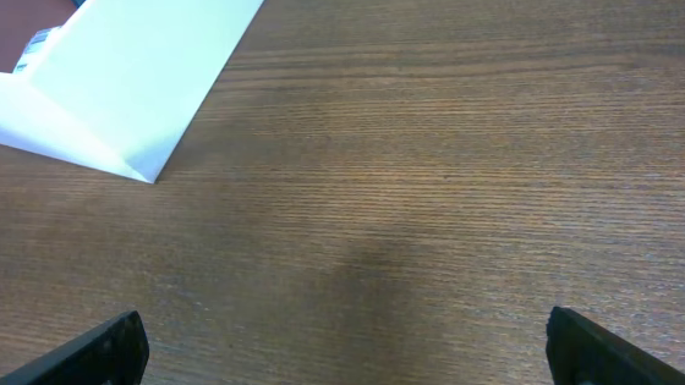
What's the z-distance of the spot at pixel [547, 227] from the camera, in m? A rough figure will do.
0.18

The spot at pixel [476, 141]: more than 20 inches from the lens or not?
No

